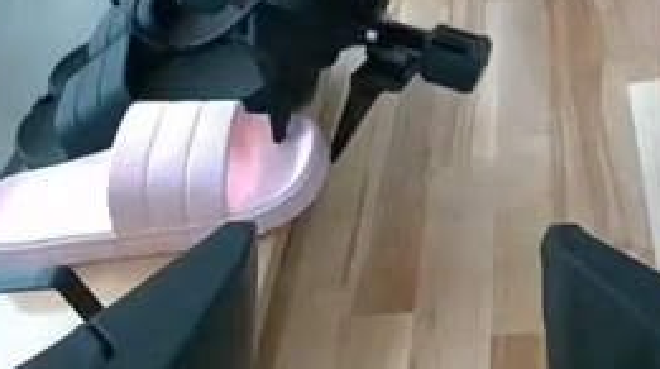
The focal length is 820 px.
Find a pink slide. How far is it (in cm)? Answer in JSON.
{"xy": [193, 170], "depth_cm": 47.8}
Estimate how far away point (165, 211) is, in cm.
48.0
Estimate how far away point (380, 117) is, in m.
0.63
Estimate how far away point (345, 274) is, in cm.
51.4
